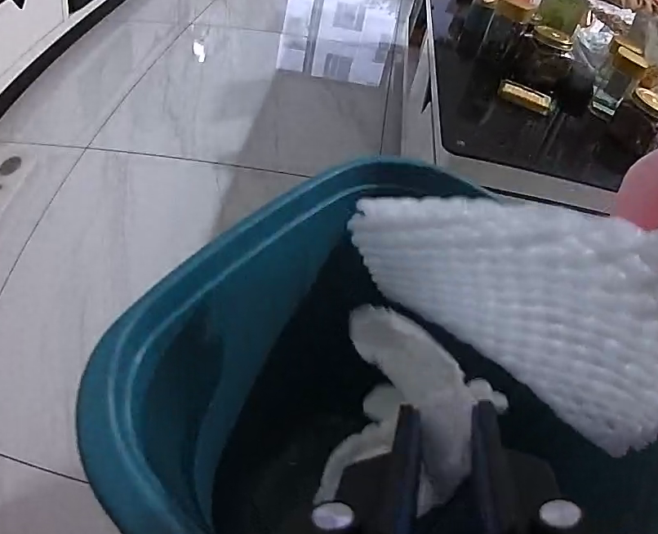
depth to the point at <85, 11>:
1514 mm
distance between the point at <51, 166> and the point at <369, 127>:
879 mm
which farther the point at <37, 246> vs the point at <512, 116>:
The point at <37, 246>
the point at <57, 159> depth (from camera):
1166 mm
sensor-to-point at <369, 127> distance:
1363 mm
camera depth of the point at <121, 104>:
1335 mm
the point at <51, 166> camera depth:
1150 mm
